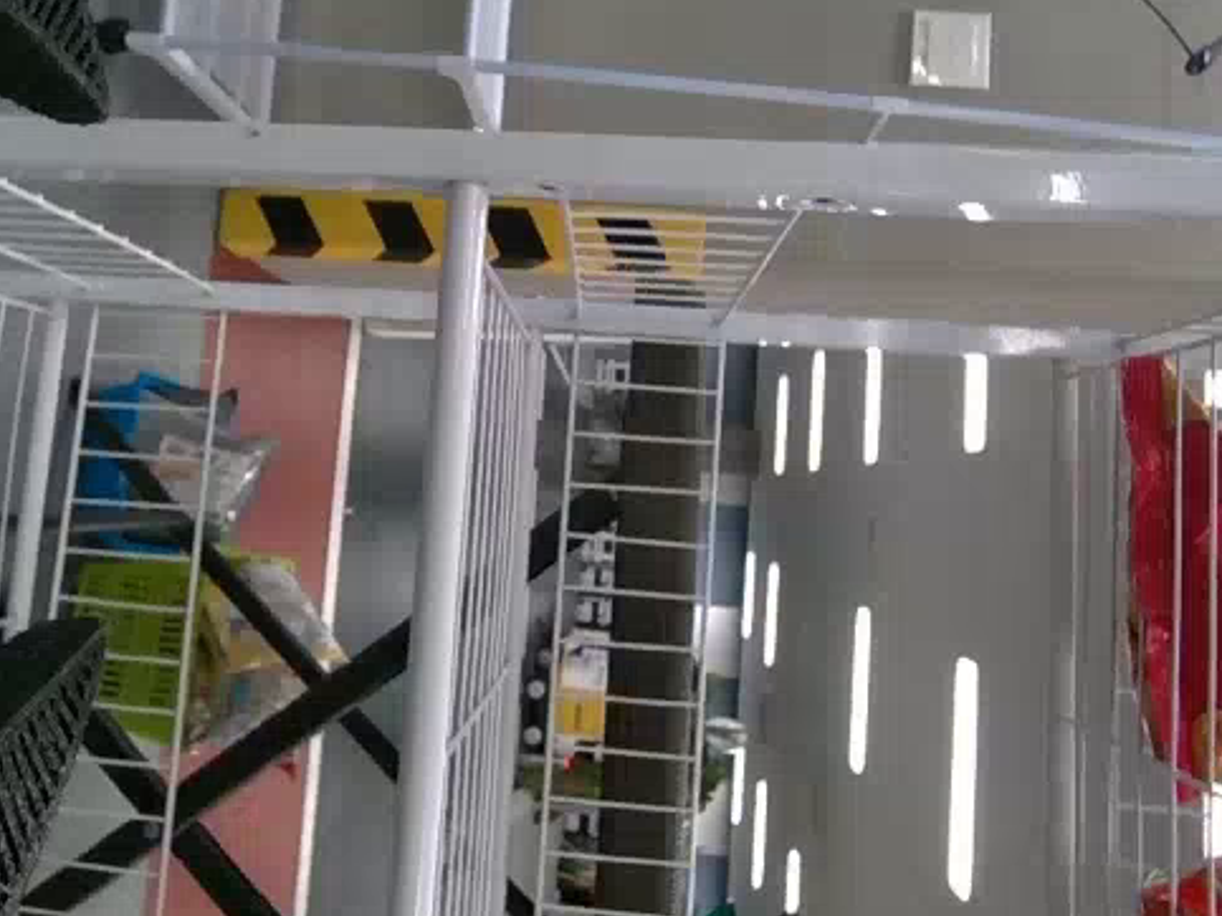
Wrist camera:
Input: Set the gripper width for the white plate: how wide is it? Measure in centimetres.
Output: 12 centimetres
